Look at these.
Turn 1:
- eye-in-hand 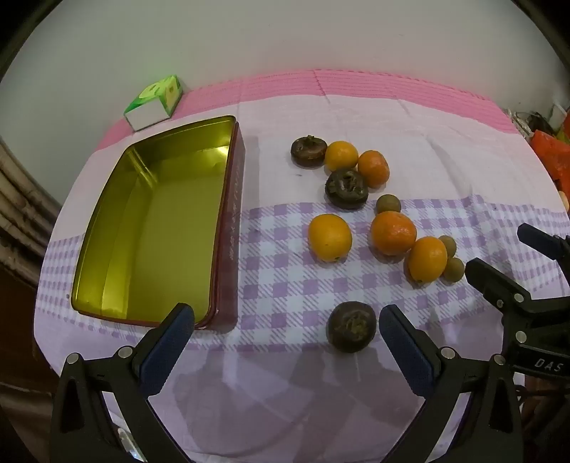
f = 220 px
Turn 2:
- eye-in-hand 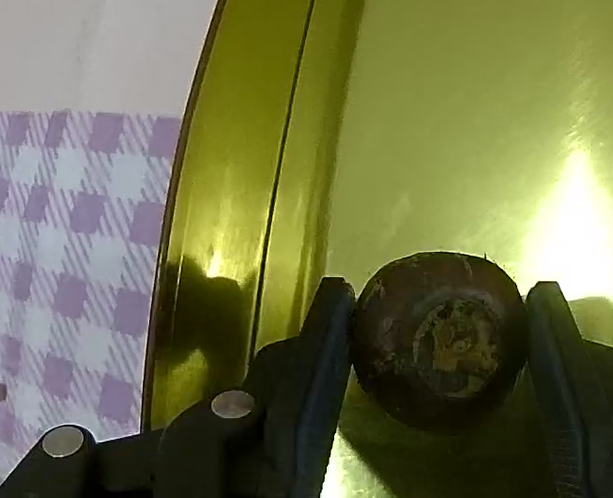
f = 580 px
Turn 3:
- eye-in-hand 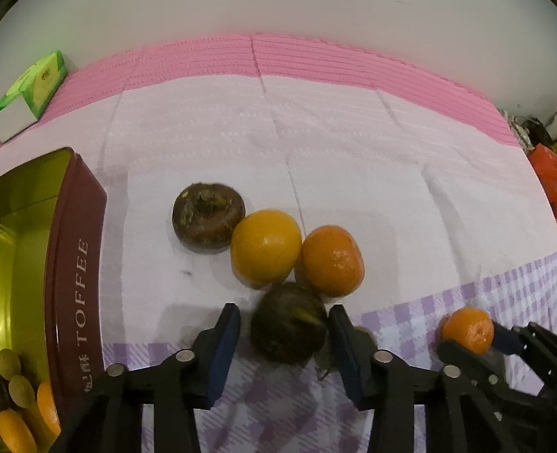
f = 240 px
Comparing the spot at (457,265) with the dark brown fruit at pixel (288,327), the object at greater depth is the spot at (457,265).
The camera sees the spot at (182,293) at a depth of 5 inches.
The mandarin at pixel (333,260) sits 4 inches from the camera.
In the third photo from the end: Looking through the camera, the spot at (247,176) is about 10 inches away.
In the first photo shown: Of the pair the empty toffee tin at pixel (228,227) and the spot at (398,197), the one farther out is the spot at (398,197).
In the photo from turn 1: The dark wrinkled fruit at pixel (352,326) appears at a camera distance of 6 inches.
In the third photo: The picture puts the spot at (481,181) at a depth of 9 inches.
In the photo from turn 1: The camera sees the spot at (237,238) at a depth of 8 inches.
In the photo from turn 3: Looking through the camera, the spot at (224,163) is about 6 inches away.
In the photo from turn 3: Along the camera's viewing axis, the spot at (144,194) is 6 inches out.
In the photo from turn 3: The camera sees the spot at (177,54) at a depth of 9 inches.
